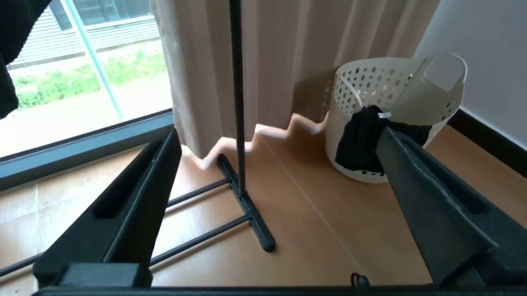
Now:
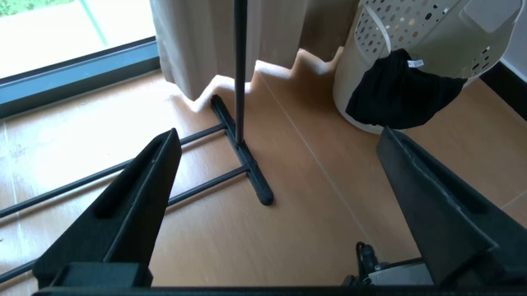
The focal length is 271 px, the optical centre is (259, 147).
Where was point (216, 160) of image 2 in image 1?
[222, 211]
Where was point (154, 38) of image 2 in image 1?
[171, 109]
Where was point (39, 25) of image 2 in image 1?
[79, 103]
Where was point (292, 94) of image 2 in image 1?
[290, 152]
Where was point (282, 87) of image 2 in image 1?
[280, 146]
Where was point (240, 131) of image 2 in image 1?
[242, 182]
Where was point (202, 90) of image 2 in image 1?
[210, 149]
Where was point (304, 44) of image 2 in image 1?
[297, 110]
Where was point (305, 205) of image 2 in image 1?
[305, 250]
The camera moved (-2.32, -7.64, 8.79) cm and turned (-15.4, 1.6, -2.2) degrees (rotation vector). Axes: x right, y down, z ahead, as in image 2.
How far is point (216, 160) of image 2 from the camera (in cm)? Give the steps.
Match in image 1: (222, 211)
Lens distortion: small
Corrected for the turn = (222, 211) rotated by (15.4, -1.6, 2.2) degrees = (214, 136)
Disparity in y = 136 - 160 = -24 px
Pixels from centre = 136 - 147 = -11 px
Depth = (focal length · move down - pixels from centre · move ahead) / disparity = (271 · (-7.64) - (-11) · 8.79) / (-24) = (-2070.44 - (-96.69)) / (-24) = -1973.75 / (-24) = 82.2 cm
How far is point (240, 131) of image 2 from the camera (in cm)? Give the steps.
Match in image 1: (242, 182)
Lens distortion: small
Corrected for the turn = (242, 182) rotated by (15.4, -1.6, 2.2) degrees = (234, 108)
Disparity in y = 108 - 131 = -23 px
Pixels from centre = 108 - 147 = -39 px
Depth = (focal length · move down - pixels from centre · move ahead) / disparity = (271 · (-7.64) - (-39) · 8.79) / (-23) = (-2070.44 - (-342.81)) / (-23) = -1727.63 / (-23) = 75.1 cm
